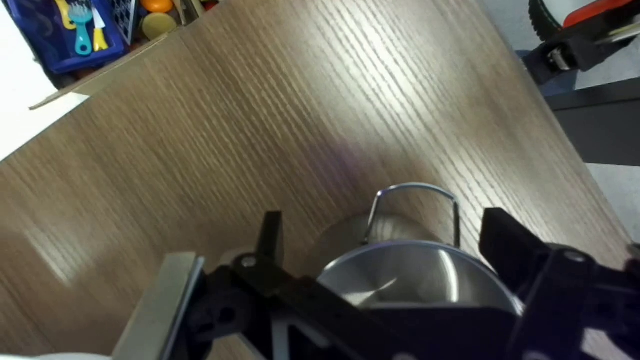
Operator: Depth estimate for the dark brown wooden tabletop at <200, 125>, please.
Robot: 19 cm
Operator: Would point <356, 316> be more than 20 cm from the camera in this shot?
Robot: no
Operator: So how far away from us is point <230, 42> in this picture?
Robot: 19 cm
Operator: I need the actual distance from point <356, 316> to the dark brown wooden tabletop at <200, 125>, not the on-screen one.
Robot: 14 cm
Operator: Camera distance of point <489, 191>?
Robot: 20 cm
